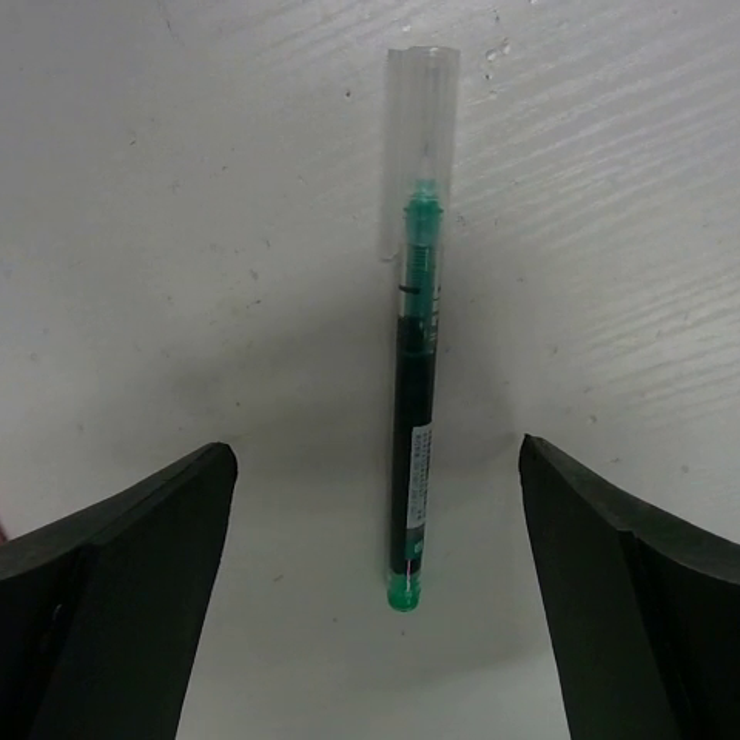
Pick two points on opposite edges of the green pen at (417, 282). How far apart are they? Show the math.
Physical size ≈ 14.2 cm
Edges: (408, 610), (424, 49)
Size in pixels = √((424 - 408)² + (610 - 49)²) = 561 px
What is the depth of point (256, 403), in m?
0.157
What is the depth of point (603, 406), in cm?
15.6
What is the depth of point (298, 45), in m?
0.127
